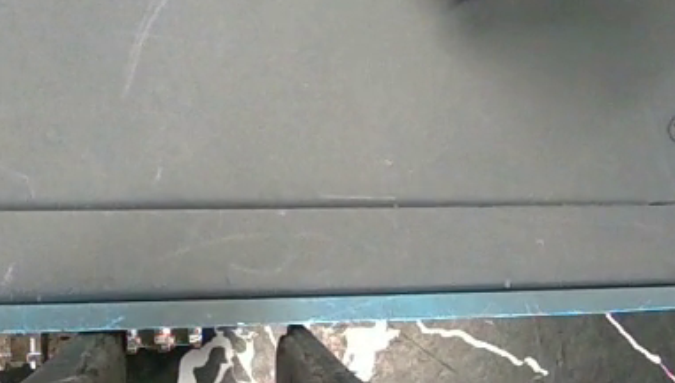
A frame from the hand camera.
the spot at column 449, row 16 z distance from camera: 0.15 metres
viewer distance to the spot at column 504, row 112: 0.15 metres
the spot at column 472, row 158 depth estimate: 0.15 metres
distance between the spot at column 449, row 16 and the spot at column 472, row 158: 0.03 metres
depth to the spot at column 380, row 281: 0.14 metres
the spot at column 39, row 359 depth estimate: 0.15 metres
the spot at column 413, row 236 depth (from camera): 0.14 metres
